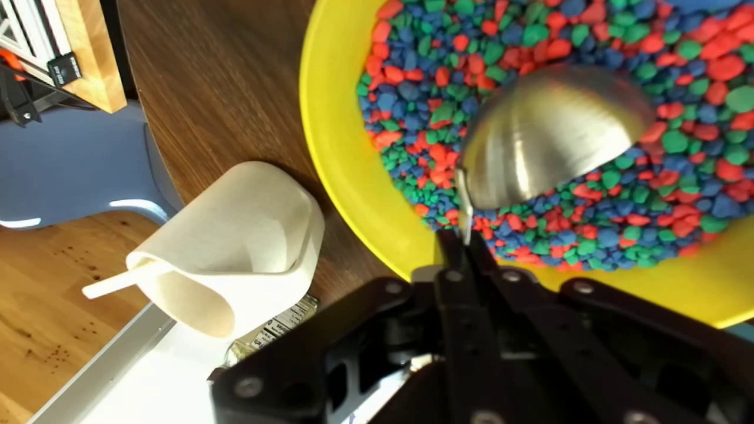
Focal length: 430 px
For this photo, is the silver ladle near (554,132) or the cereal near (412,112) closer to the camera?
The silver ladle.
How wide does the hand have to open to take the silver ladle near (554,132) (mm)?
35 millimeters.
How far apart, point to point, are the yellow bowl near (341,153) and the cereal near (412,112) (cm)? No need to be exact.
4 centimeters.
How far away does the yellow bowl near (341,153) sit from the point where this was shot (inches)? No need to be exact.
8 inches.
